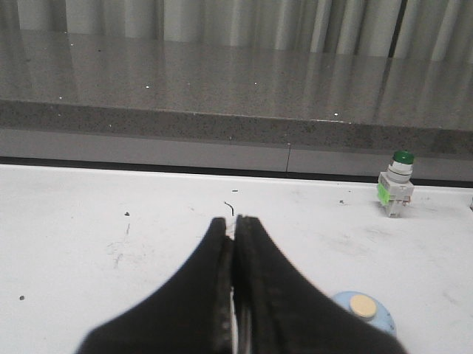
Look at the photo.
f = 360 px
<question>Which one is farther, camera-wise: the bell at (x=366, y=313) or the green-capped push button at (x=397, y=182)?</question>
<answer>The green-capped push button</answer>
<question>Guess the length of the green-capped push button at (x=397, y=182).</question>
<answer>84 mm</answer>
